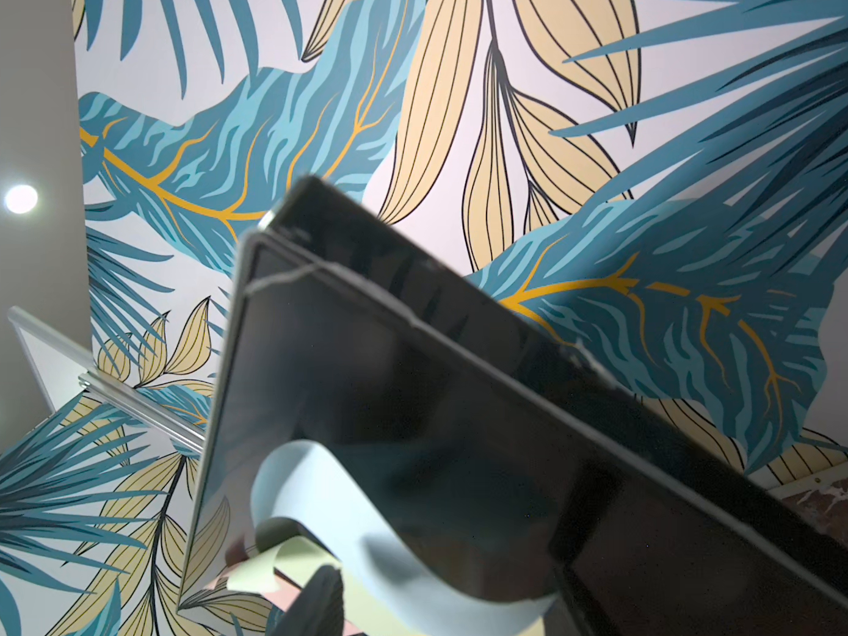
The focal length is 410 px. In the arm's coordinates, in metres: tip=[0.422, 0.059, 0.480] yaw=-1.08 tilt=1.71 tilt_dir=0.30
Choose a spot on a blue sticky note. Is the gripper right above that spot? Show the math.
Blue sticky note: pixel (321, 491)
Where the gripper would land: (443, 584)
Offset right in the picture: about -0.002 m
Offset up in the picture: about 0.008 m
Picture right, in the arm's axes = (cos(yaw), sin(yaw)) = (cos(-1.08), sin(-1.08)) = (0.471, -0.882)
Picture up, in the arm's axes = (-sin(yaw), cos(yaw)) = (0.882, 0.471)
Move = offset right * picture right + offset up * picture up = -0.002 * (0.471, -0.882) + 0.008 * (0.882, 0.471) = (0.006, 0.006) m
Goal = tip + move = (0.422, 0.059) + (0.006, 0.006) = (0.428, 0.065) m
Distance to move = sqrt(0.006^2 + 0.006^2) = 0.008 m
Lined up (within 0.02 m)? 0.008 < 0.02, so yes
